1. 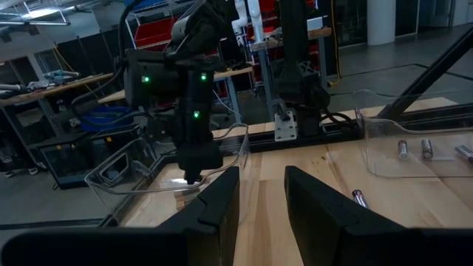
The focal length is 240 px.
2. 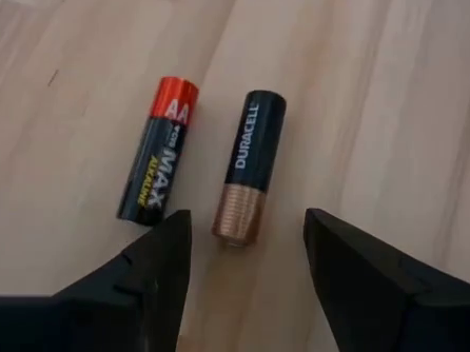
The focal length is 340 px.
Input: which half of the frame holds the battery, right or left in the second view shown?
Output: left
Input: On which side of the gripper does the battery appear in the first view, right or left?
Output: right
